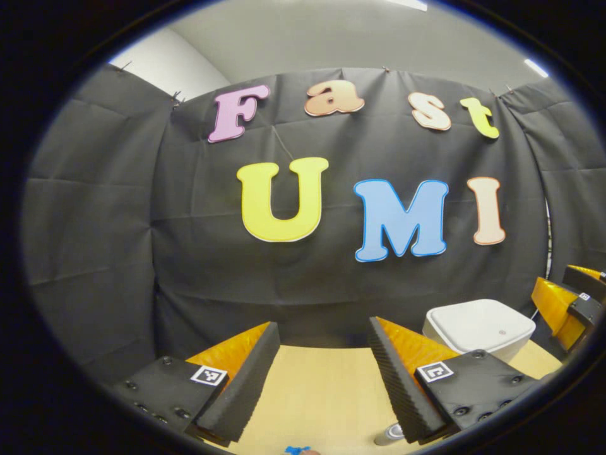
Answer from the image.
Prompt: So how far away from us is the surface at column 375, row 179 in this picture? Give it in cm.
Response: 63.3 centimetres.

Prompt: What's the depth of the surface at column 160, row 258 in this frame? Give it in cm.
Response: 79.4 centimetres.

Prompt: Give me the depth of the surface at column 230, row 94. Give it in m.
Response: 0.734 metres.

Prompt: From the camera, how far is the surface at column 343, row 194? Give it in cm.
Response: 66.9 centimetres.

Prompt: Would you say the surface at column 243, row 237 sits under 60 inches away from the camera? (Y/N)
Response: Y.

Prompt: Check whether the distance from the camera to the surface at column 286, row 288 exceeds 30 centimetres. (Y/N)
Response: Y.

